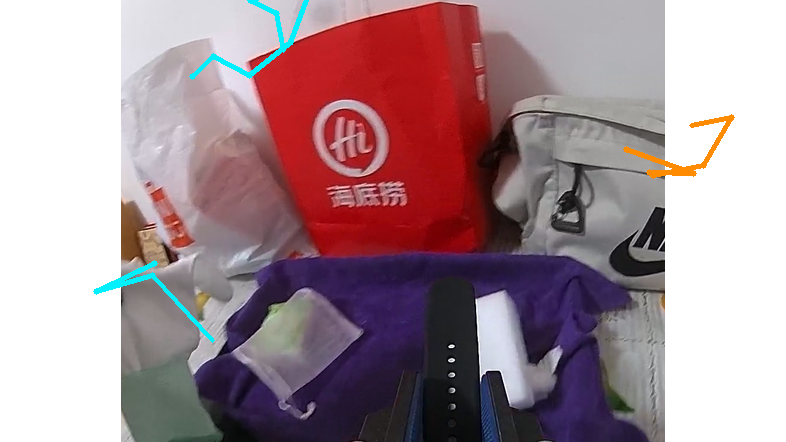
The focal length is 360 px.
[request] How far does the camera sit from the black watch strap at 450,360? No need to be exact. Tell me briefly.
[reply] The depth is 5 inches.
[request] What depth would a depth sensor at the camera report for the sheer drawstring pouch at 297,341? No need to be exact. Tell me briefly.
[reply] It's roughly 12 inches from the lens.
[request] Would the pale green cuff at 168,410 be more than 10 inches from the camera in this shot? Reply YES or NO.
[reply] NO
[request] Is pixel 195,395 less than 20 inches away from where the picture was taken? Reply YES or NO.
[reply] YES
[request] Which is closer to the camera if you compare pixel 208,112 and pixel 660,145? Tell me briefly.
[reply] Should be pixel 660,145.
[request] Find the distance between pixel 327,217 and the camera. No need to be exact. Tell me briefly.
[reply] Approximately 17 inches.
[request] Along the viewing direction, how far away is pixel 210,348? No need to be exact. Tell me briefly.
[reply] Its depth is about 15 inches.
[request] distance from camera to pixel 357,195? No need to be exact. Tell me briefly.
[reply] Somewhere near 16 inches.
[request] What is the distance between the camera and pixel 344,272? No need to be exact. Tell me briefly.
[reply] About 15 inches.
